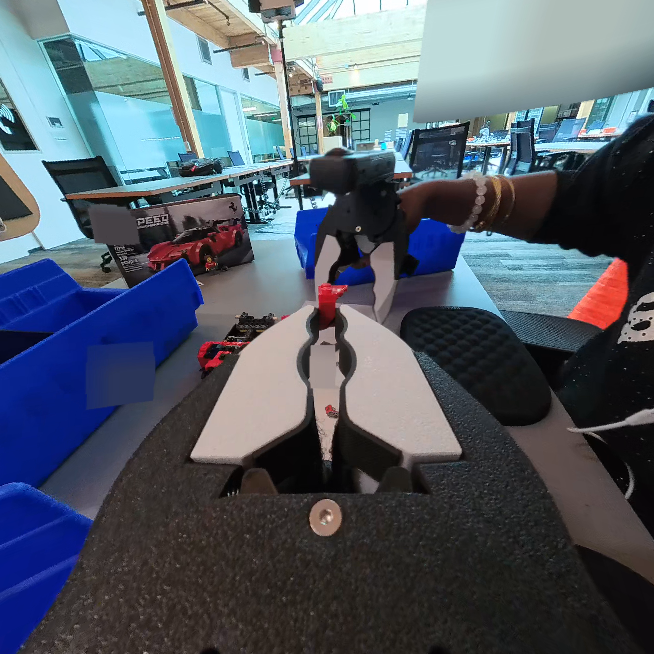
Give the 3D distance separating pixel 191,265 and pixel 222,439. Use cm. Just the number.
60.9
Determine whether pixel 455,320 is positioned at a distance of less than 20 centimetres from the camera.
no
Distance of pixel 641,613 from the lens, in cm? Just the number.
12.4
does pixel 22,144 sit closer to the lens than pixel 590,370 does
no
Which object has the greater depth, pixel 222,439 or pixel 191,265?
pixel 191,265
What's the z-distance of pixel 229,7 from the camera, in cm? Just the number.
470.7
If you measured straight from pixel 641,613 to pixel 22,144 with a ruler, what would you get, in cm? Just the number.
595.3
